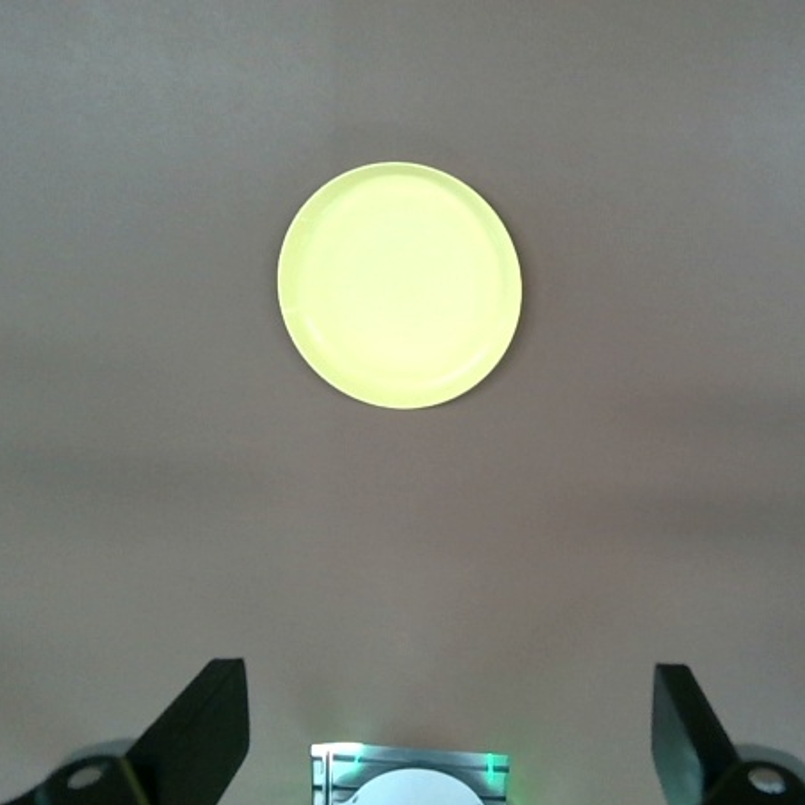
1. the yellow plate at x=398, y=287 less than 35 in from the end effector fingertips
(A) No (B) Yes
B
